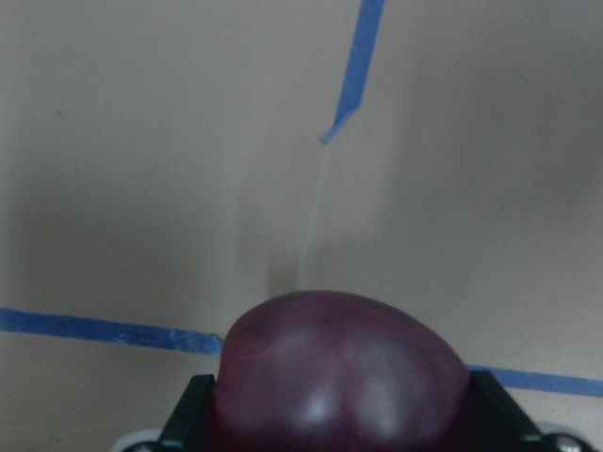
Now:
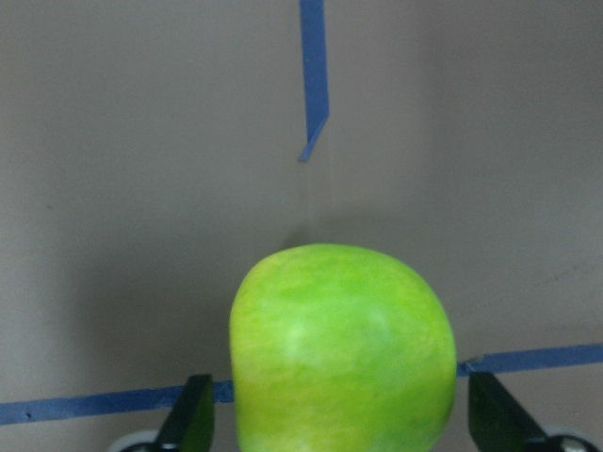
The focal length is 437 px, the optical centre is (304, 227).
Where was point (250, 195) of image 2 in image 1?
[265, 159]
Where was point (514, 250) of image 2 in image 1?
[483, 275]
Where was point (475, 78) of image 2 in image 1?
[495, 113]
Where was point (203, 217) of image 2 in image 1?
[213, 167]
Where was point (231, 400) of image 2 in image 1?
[190, 351]
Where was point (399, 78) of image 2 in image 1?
[431, 92]
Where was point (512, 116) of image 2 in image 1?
[515, 157]
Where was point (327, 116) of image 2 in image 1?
[358, 106]
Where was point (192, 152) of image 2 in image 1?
[222, 101]
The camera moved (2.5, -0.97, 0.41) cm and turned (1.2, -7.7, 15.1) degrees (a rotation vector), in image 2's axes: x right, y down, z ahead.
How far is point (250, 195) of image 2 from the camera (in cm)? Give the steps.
Match in image 1: (265, 159)
Lens distortion: small
Without the rotation = (265, 159) rotated by (-1.2, 7.7, -15.1) degrees = (308, 173)
Shift in x = 308 − 250 = 58 px
Pixels from centre = 308 − 304 = 4 px
Depth = (focal length × move right − pixels from centre × move ahead) / shift = (437 × 2.5 − 4 × 0.41) / 58 = (1092.5 − 1.64) / 58 = 1090.86 / 58 = 18.8 cm
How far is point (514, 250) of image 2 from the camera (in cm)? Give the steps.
Match in image 1: (483, 275)
Lens distortion: small
Without the rotation = (483, 275) rotated by (-1.2, 7.7, -15.1) degrees = (564, 228)
Shift in x = 564 − 514 = 50 px
Pixels from centre = 564 − 304 = 260 px
Depth = (focal length × move right − pixels from centre × move ahead) / shift = (437 × 2.5 − 260 × 0.41) / 50 = (1092.5 − 106.6) / 50 = 985.9 / 50 = 19.7 cm
